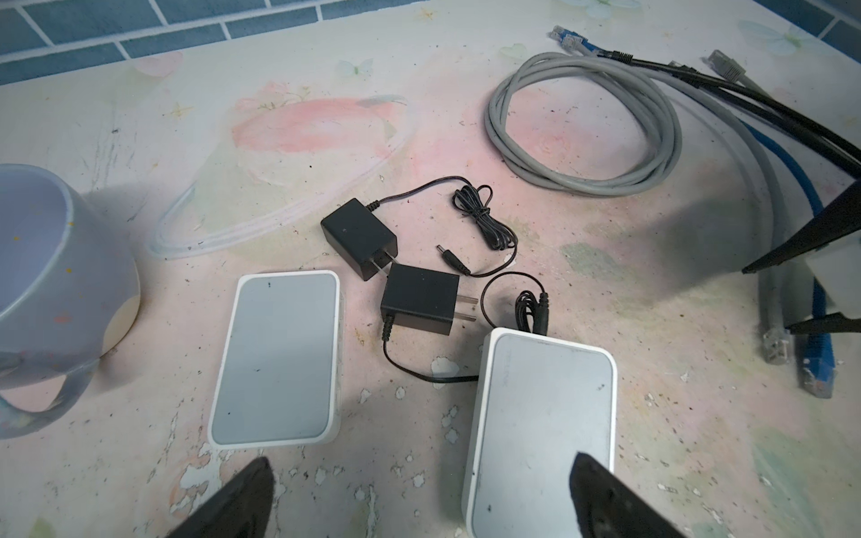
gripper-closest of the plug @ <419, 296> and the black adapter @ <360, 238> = the plug
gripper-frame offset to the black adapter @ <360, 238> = left by 41 mm; up by 22 mm; forward by 156 mm
